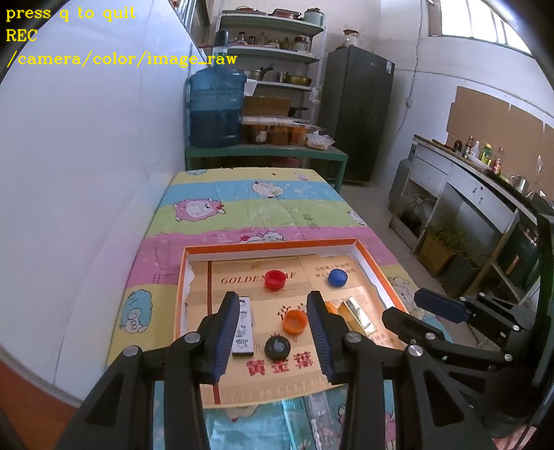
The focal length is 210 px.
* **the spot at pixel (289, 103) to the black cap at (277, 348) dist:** 1118 mm
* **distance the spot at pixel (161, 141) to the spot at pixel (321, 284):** 541 mm
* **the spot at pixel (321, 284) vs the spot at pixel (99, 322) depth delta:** 130 mm
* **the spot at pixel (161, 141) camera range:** 479 mm
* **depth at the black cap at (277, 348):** 218 mm
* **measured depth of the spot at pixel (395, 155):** 1865 mm
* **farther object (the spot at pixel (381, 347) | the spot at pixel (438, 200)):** the spot at pixel (438, 200)
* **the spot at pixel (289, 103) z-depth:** 945 mm
